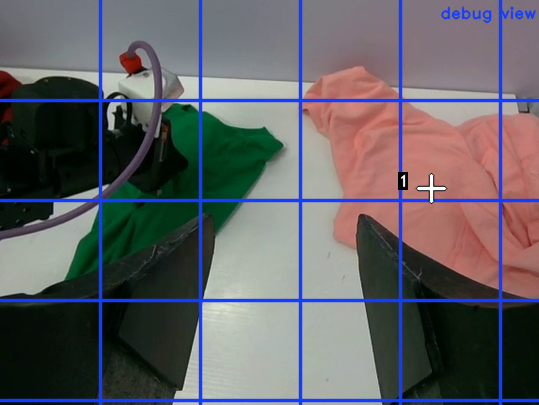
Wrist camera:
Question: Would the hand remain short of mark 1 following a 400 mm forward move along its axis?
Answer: No

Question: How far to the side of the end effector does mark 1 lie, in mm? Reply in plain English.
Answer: It's 194 mm to the right.

